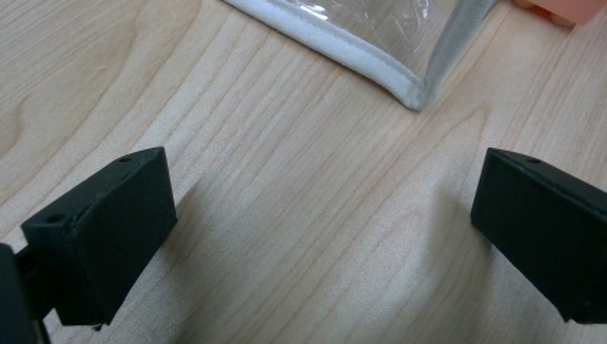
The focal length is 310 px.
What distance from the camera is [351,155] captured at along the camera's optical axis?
0.10m

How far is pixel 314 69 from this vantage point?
11.6cm

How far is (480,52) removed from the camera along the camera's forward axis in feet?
0.40

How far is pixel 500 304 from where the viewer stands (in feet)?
0.29

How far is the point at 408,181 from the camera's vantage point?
0.331 feet

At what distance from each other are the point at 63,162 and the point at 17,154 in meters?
0.01

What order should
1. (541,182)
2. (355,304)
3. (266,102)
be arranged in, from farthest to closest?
1. (266,102)
2. (355,304)
3. (541,182)

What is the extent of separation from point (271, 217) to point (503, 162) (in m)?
0.06

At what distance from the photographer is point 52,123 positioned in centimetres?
10.4

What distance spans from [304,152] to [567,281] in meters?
0.07

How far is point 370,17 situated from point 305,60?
33 mm

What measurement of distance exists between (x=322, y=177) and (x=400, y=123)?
34 mm

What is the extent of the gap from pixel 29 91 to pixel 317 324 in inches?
4.90

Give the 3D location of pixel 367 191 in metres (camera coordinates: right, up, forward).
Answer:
(0.021, -0.006, 0.099)

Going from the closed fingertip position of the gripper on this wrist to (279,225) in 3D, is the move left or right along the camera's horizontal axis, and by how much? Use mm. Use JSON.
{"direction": "left", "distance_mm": 17}

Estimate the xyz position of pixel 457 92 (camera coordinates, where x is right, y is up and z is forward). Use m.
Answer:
(0.058, 0.029, 0.114)

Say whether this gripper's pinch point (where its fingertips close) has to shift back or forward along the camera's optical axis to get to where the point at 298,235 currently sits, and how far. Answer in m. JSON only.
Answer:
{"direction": "back", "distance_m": 0.019}

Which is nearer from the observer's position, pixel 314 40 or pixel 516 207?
pixel 516 207

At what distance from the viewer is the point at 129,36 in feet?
0.39

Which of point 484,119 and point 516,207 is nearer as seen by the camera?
point 516,207

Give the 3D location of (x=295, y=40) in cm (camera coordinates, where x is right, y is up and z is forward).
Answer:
(-0.2, 5.1, 12.0)

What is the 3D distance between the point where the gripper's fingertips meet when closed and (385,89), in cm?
4.2

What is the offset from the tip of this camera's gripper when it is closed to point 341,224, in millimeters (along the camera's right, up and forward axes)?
(1, -10, -17)

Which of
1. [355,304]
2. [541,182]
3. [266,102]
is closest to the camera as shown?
[541,182]

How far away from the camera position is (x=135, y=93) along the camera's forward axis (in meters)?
0.11

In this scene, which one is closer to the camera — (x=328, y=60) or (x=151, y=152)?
(x=151, y=152)

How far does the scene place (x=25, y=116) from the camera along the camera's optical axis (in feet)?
0.34
